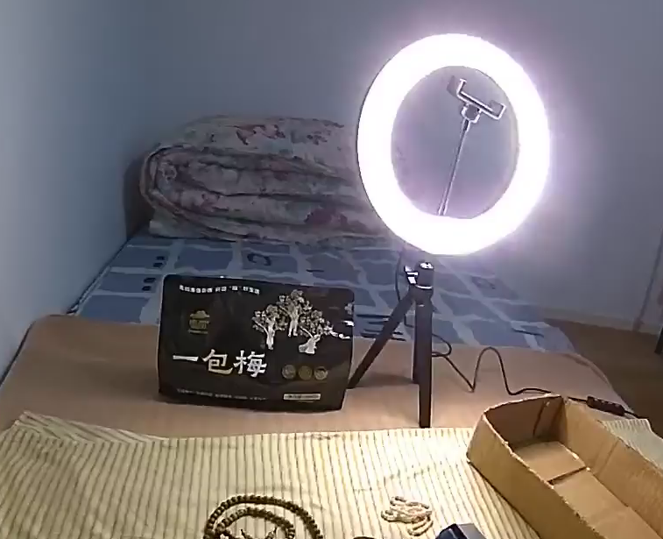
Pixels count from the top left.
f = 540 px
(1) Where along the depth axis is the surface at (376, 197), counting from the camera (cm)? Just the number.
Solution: 59.6
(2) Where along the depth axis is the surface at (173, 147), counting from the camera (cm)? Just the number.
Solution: 130.1
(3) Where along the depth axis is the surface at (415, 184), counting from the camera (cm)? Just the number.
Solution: 61.9
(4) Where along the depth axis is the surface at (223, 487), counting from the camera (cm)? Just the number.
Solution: 49.0
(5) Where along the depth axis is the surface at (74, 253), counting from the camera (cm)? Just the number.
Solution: 92.1
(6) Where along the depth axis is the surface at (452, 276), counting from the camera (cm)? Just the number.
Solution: 139.7
